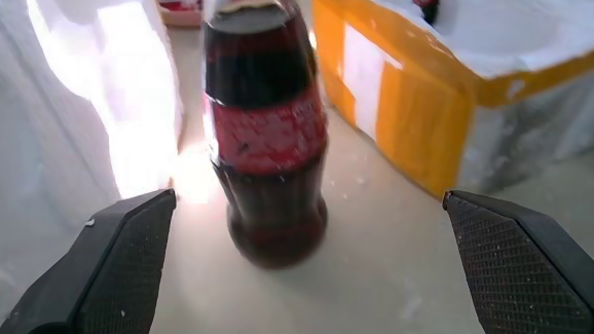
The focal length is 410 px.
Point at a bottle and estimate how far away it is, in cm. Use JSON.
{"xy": [265, 116], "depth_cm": 16.6}
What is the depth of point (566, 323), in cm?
6.1
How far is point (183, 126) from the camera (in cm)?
33.5
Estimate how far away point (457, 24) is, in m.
0.239
